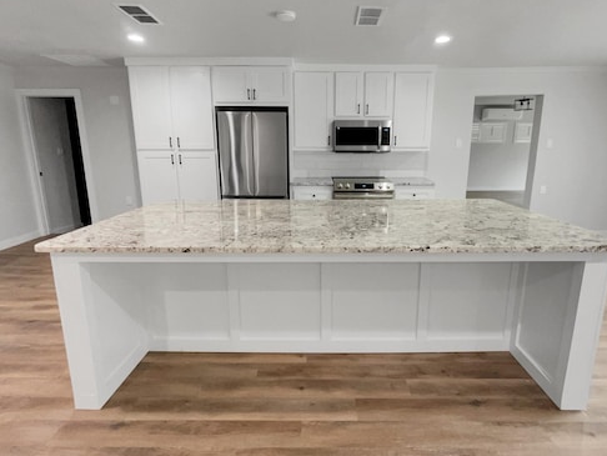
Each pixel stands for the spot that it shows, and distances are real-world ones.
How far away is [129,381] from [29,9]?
107 inches

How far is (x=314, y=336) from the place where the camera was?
2127 millimetres

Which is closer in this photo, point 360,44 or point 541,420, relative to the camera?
point 541,420

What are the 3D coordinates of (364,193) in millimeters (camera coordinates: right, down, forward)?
(790, -463, 4113)

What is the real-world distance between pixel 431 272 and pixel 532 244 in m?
0.63

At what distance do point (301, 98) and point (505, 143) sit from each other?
5.96m

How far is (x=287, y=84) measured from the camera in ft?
12.6

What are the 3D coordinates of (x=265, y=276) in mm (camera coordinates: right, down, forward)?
(-221, 285, 2006)

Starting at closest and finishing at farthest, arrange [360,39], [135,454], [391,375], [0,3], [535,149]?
1. [135,454]
2. [391,375]
3. [0,3]
4. [360,39]
5. [535,149]

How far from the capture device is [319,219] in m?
1.88

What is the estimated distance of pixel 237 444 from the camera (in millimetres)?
1553

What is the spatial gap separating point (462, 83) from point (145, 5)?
12.7 feet

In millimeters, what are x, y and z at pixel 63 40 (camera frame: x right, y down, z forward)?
(-2292, -1808, 3128)

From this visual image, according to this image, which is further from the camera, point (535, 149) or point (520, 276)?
point (535, 149)

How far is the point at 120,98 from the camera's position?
439 cm

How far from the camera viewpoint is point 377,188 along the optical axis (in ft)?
13.4

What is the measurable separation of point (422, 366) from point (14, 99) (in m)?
5.78

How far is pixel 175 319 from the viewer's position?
2164mm

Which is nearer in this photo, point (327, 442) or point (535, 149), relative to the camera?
point (327, 442)

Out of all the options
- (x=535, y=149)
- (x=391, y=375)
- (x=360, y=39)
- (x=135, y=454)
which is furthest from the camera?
(x=535, y=149)

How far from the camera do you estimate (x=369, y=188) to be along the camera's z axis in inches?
161

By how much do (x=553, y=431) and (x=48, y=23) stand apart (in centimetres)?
435

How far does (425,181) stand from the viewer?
4.28 m
